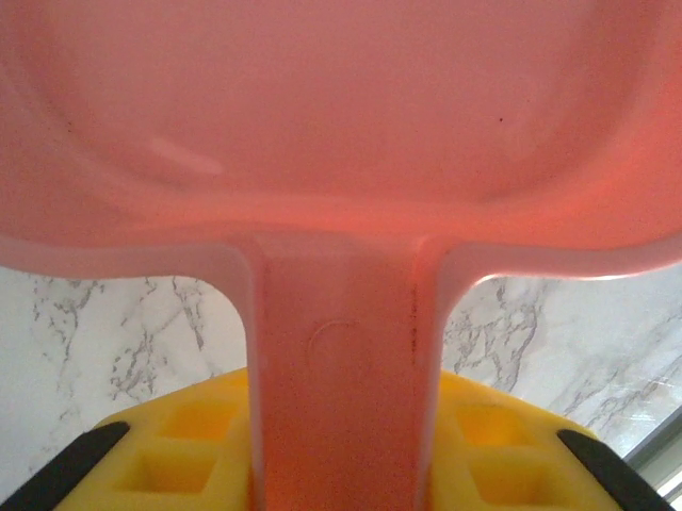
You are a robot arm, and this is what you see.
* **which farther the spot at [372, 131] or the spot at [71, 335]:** the spot at [71, 335]
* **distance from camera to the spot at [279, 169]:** 94 mm
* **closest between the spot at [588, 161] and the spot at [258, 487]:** the spot at [258, 487]
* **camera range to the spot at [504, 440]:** 68 mm
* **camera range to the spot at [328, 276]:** 52 mm
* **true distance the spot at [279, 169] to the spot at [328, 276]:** 49 mm
